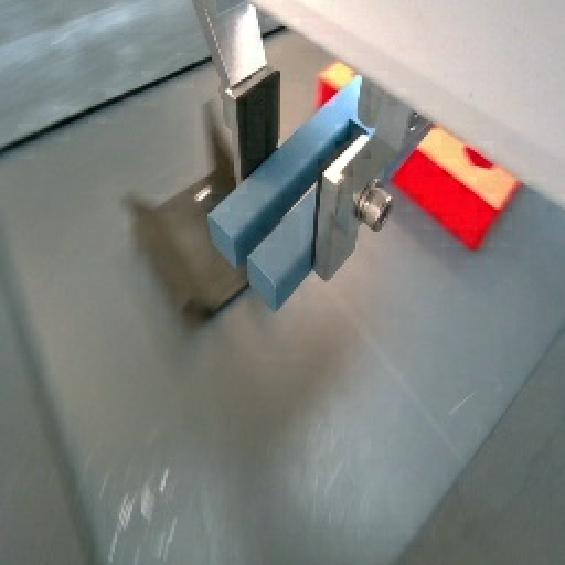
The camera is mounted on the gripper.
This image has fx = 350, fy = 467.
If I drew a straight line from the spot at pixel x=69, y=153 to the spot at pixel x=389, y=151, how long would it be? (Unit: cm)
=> It comes to 42.2 centimetres.
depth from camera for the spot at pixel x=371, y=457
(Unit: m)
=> It's roughly 0.272 metres from the lens.
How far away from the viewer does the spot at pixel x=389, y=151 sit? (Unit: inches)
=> Maybe 4.6 inches.
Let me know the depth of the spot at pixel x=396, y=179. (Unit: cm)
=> It's about 40.5 centimetres away.
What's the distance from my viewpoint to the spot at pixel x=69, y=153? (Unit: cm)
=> About 41.3 centimetres from the camera.
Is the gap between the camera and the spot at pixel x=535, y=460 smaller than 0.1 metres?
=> No.
